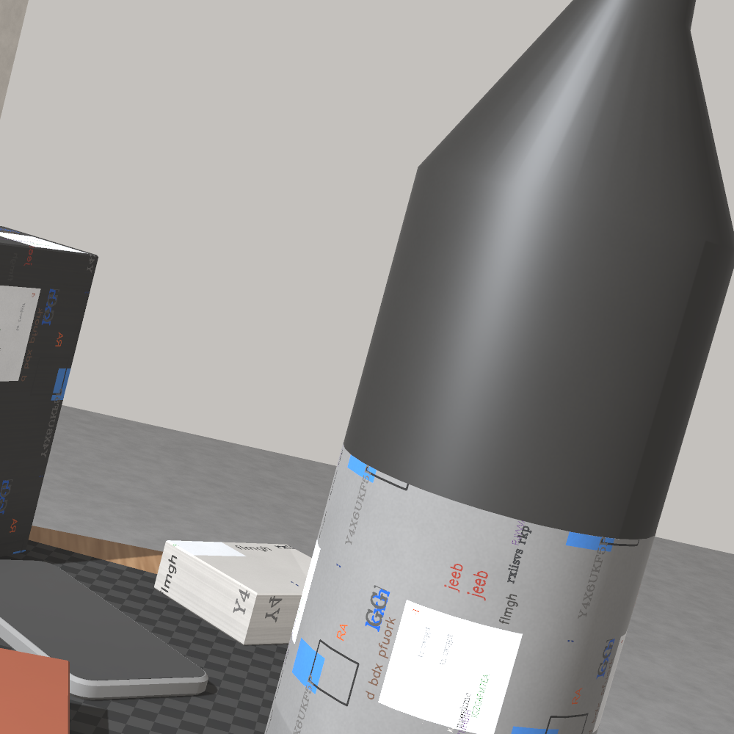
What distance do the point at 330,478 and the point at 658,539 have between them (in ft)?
4.454

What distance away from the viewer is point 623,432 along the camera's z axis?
0.360 meters

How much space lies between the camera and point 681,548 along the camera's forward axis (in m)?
5.463

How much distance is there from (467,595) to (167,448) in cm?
443.7

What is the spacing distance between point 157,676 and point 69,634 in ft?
0.159

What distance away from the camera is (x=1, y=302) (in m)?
0.680

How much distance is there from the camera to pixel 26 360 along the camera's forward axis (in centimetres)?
71.2

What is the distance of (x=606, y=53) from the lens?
0.366 m

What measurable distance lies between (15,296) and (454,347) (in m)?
0.380

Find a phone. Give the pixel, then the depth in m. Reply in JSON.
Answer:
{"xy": [88, 636], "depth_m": 0.636}

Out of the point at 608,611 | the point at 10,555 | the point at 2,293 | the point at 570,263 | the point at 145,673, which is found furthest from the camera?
the point at 10,555

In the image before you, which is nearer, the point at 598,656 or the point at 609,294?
the point at 609,294

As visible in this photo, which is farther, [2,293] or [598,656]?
[2,293]

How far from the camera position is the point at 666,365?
36.2 centimetres

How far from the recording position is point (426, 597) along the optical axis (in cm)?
36.2

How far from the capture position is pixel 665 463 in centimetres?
37.5

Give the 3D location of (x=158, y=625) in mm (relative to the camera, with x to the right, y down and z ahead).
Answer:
(-100, 124, 703)

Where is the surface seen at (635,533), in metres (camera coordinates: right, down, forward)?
(0.068, 0.043, 0.372)
